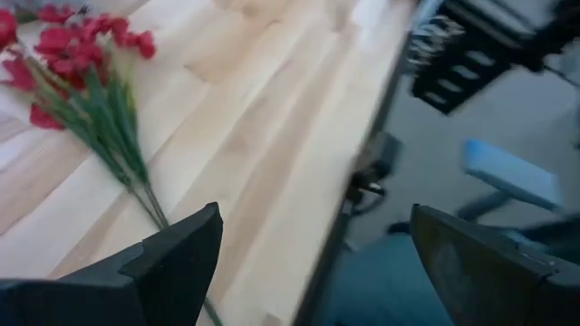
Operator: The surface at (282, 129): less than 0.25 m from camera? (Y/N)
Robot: N
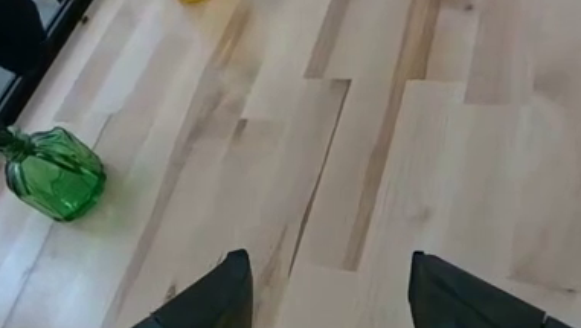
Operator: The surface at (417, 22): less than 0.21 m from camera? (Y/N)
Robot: N
